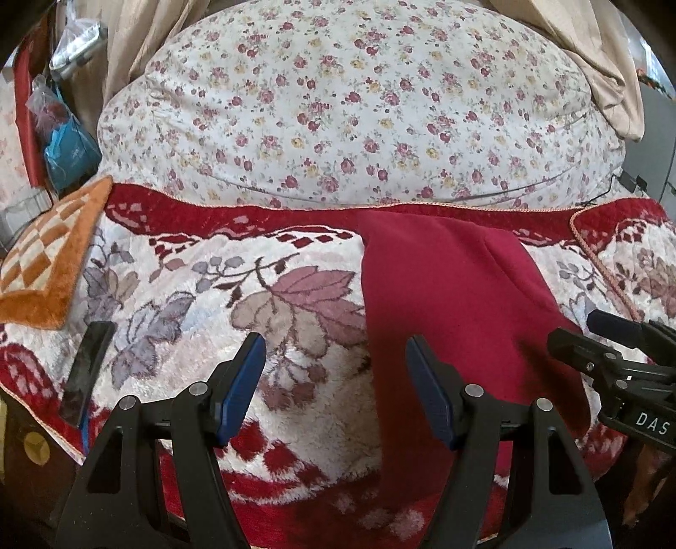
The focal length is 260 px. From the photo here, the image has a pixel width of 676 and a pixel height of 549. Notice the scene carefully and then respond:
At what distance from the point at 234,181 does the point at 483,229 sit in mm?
447

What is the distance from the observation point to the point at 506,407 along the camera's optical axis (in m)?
0.065

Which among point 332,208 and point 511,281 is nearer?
point 511,281

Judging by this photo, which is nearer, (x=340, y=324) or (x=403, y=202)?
(x=340, y=324)

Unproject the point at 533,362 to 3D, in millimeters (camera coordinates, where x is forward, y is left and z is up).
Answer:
(141, -145, -63)

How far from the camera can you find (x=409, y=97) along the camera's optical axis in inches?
16.19

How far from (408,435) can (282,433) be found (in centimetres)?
9.9

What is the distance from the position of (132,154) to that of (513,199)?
92.6 cm

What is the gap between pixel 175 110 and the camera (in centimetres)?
44.3

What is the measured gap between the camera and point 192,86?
1.361 feet

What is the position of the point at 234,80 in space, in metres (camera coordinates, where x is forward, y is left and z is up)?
(0.417, 0.219, 0.428)

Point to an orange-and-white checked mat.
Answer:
(47, 262)

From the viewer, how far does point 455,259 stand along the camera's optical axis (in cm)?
21.6

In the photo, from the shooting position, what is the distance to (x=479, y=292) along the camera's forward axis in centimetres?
18.9

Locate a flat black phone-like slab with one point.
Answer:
(87, 372)

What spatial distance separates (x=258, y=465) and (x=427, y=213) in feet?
1.482

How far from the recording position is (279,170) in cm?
46.1

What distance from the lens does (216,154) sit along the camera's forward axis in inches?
17.93

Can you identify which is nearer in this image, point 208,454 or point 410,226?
point 208,454
